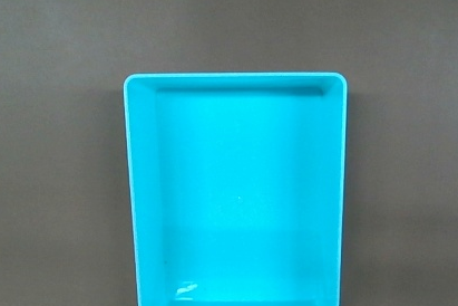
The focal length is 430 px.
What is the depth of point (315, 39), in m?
0.529
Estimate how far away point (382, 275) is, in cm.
58.7
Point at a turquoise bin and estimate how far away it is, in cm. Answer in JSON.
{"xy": [235, 207], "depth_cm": 57.0}
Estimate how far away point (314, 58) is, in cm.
53.4
